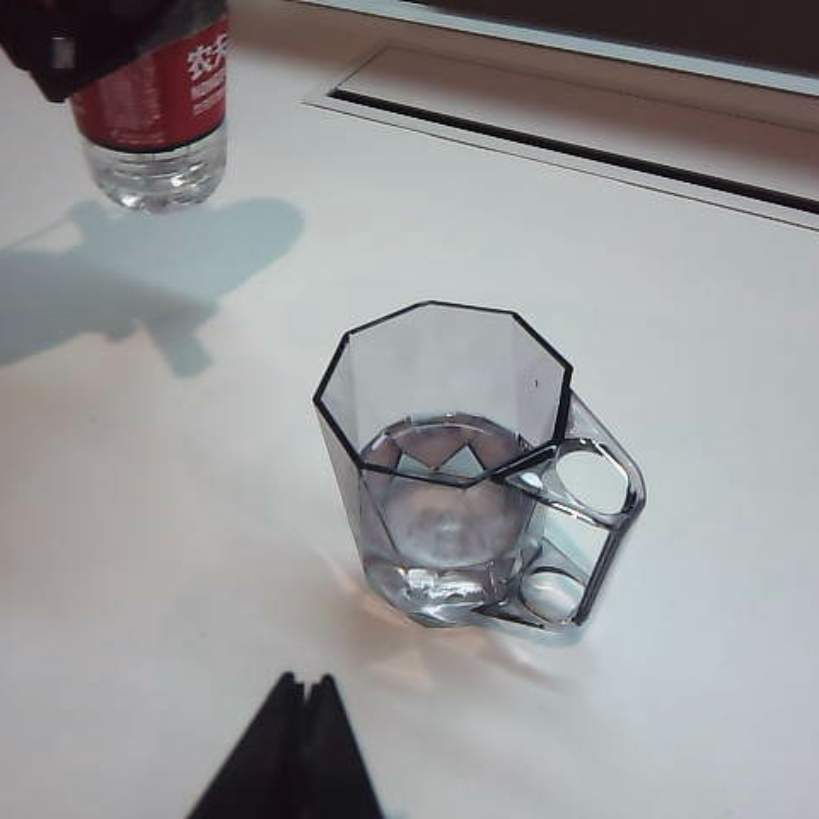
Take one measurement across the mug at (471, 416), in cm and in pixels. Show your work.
True span ≈ 12.6 cm
Endpoints: (438, 303), (533, 627)
Span in pixels = √((533 − 438)² + (627 − 303)²) = 338 px
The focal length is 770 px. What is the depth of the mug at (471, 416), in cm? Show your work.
Depth = focal length × true span / span in pixels = 770 × 12.6 / 338 = 28.7 cm
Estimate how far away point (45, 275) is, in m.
0.47
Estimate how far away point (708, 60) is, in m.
0.57
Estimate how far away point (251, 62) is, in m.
0.65
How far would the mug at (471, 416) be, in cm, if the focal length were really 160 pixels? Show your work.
Depth = focal length × true span / span in pixels = 160 × 12.6 / 338 = 6.0 cm
